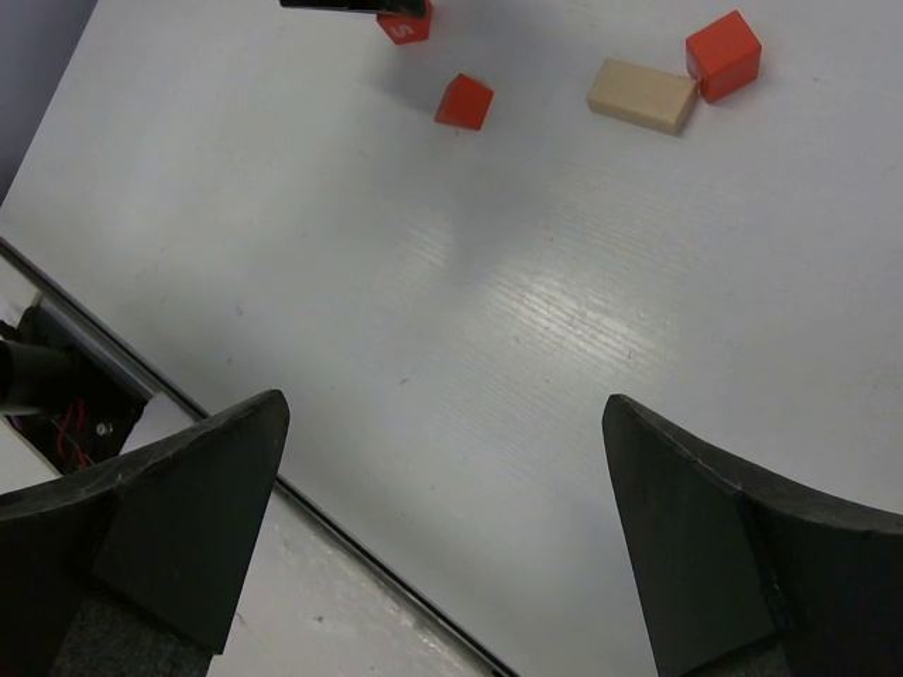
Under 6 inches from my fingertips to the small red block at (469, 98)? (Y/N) N
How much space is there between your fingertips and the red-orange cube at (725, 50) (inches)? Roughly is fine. 11
